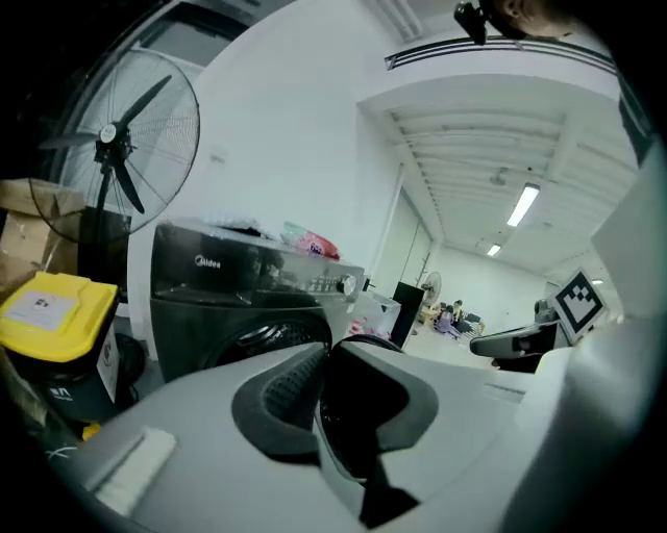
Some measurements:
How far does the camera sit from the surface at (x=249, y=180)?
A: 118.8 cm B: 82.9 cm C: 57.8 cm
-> B
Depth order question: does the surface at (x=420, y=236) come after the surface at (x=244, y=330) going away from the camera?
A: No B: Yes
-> B
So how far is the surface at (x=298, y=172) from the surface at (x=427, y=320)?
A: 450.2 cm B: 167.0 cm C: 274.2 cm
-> A
